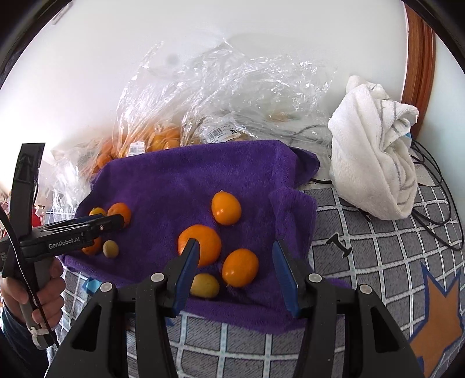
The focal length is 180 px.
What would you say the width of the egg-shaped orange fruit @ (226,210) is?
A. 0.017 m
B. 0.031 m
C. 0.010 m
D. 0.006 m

B. 0.031 m

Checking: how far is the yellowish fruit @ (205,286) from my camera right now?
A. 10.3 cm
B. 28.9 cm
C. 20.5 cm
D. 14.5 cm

D. 14.5 cm

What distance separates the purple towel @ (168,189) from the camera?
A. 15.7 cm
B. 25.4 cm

B. 25.4 cm

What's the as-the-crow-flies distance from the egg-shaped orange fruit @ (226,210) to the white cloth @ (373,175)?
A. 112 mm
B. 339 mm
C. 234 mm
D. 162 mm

D. 162 mm

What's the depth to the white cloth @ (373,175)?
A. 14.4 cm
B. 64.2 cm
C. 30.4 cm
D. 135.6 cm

A. 14.4 cm

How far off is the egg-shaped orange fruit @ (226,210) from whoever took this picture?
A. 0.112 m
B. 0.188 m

B. 0.188 m

